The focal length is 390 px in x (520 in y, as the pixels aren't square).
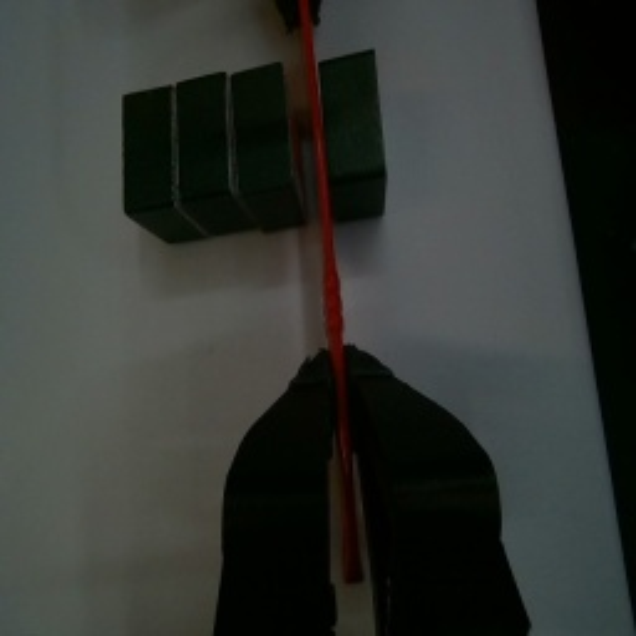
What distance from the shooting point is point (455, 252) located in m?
0.161

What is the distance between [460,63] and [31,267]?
0.210 metres

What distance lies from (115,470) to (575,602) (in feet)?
0.619

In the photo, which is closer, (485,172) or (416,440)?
(416,440)

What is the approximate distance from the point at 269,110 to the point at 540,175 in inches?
4.39

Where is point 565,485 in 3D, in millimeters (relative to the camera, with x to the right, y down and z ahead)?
(94, 48, 147)

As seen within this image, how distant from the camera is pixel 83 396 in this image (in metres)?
0.174

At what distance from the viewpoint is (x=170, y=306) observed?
0.172 metres

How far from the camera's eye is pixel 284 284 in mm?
166

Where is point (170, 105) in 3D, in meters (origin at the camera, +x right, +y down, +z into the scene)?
(-0.054, -0.058, 0.139)

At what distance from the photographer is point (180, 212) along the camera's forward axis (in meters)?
0.142

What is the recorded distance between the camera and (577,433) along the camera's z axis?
148 mm

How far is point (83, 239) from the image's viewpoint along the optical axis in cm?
18.1

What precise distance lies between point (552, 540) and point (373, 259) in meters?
0.107

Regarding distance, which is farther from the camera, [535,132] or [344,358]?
[535,132]

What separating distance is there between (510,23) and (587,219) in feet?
0.236

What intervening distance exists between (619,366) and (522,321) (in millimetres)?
35

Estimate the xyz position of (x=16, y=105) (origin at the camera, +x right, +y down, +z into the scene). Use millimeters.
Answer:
(-152, -80, 192)

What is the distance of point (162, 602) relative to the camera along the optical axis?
0.529 ft

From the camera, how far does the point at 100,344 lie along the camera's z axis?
0.175 metres

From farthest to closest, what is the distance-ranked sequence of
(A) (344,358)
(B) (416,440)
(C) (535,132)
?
1. (C) (535,132)
2. (A) (344,358)
3. (B) (416,440)

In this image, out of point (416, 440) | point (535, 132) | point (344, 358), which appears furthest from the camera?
point (535, 132)
